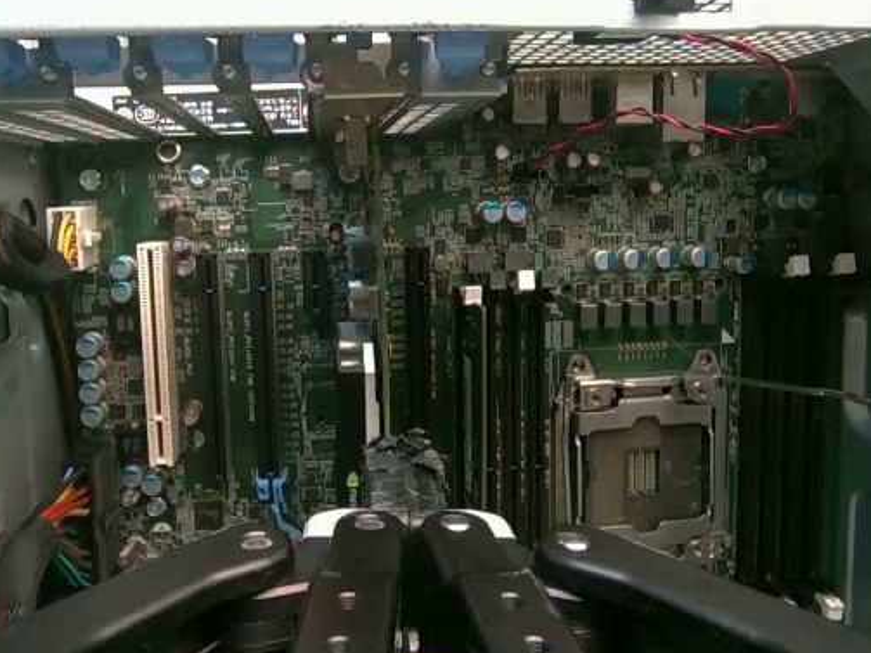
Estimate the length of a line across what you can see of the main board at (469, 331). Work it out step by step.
True size ~ 27.3 cm
Opposite edges: (77, 325), (740, 336)
Size in the image = sqrt((740 - 77)**2 + (336 - 325)**2) = 663 px
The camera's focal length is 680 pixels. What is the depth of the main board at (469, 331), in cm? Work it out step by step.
Distance = focal length * true size / size in the image = 680 * 27.3 / 663 = 28.0 cm
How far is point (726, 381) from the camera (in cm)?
28.7
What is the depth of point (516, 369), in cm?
27.9
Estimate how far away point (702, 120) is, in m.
0.249
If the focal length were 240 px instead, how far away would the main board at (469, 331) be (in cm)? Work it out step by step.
Distance = focal length * true size / size in the image = 240 * 27.3 / 663 = 9.9 cm
